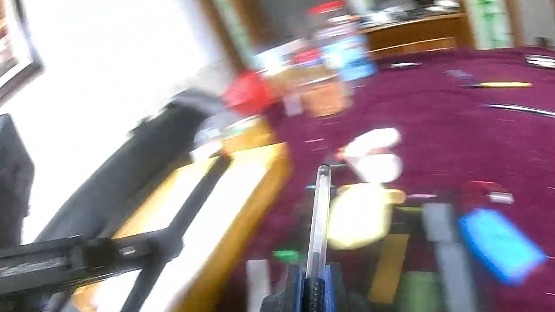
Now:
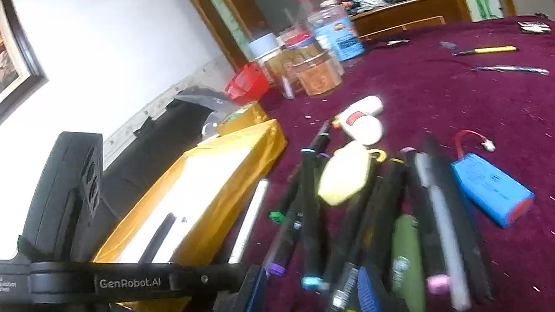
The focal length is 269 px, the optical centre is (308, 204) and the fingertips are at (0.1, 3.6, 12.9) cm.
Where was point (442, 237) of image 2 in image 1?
[456, 294]
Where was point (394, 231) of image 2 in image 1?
[410, 284]
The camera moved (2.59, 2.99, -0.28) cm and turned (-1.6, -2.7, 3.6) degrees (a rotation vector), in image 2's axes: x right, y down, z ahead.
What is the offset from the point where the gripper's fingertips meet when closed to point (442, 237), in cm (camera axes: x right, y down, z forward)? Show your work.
Match in image 1: (456, 294)
Lens distortion: too large to triangulate
Depth by eye ≈ 15.4 cm
Right of the camera ≈ 8.5 cm
Down from the camera ≈ 2.1 cm
Offset = (right, down, depth) − fingertips = (8.5, 2.1, 15.4) − (0.1, 3.6, 12.9) = (8.4, -1.5, 2.5) cm
Between the fingers? no
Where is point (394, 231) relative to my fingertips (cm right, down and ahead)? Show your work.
Match in image 1: (410, 284)
Lens distortion: too large to triangulate
Depth by eye ≈ 18.0 cm
Right of the camera ≈ 6.0 cm
Down from the camera ≈ 1.9 cm
Offset = (right, down, depth) − fingertips = (6.0, 1.9, 18.0) − (0.1, 3.6, 12.9) = (5.9, -1.7, 5.1) cm
Between the fingers? no
